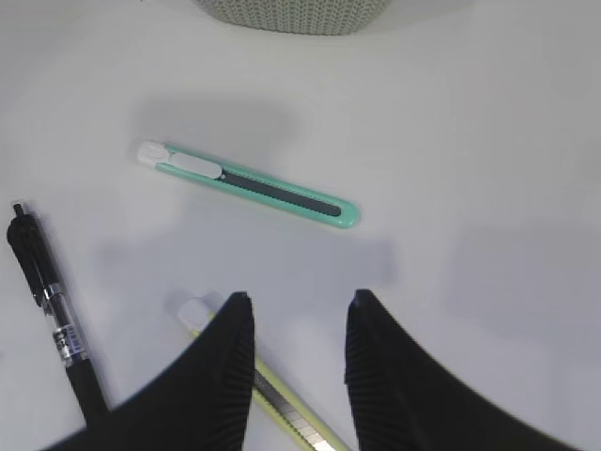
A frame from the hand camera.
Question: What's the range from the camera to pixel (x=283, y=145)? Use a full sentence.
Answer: The distance from the camera to pixel (x=283, y=145) is 27.6 cm.

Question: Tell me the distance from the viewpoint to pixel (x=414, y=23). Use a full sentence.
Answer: In this image, the depth of pixel (x=414, y=23) is roughly 30.1 cm.

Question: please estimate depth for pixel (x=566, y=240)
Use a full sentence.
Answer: Looking through the camera, pixel (x=566, y=240) is about 26.3 cm away.

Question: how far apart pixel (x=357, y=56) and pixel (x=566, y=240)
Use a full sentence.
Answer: Pixel (x=357, y=56) and pixel (x=566, y=240) are 16.4 cm apart.

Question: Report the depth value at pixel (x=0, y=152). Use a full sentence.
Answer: The distance between the lens and pixel (x=0, y=152) is 27.1 cm.

